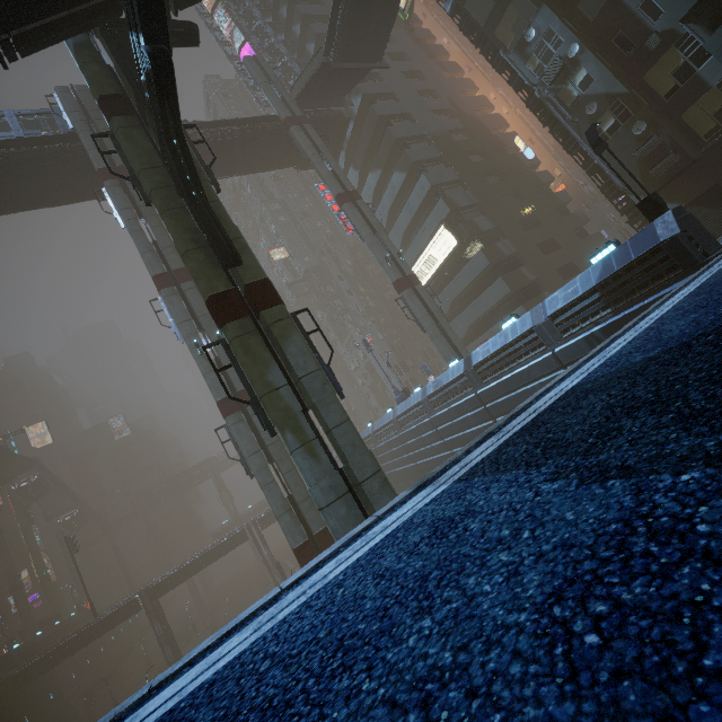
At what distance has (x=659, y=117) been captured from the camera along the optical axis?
62.6ft

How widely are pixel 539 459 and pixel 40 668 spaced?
58.5 metres

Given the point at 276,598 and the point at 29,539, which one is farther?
the point at 29,539

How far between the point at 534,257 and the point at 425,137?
52.9ft

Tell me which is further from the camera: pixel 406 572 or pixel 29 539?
pixel 29 539

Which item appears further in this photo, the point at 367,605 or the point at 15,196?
the point at 15,196

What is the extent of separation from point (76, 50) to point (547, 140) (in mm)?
55325

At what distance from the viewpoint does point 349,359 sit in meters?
66.9

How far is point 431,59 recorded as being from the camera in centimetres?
4291

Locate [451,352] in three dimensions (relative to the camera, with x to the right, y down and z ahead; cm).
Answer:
(680, -63, 2703)

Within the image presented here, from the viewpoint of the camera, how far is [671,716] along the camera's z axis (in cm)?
76

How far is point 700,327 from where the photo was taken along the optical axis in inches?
147

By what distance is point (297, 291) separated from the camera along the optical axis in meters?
60.9

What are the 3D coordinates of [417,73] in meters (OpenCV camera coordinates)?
(6.39, -32.19, 40.47)

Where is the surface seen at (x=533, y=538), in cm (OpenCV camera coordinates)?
(84, 86, 176)

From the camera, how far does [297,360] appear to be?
11297 millimetres

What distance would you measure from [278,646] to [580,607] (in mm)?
2013

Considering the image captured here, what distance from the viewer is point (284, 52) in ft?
126

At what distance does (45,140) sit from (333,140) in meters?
23.9

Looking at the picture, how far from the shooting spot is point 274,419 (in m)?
10.5

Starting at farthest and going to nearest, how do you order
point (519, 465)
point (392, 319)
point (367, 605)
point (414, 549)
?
point (392, 319)
point (519, 465)
point (414, 549)
point (367, 605)

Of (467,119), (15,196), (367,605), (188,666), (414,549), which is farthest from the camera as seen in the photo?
(467,119)

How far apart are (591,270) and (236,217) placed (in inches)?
3104
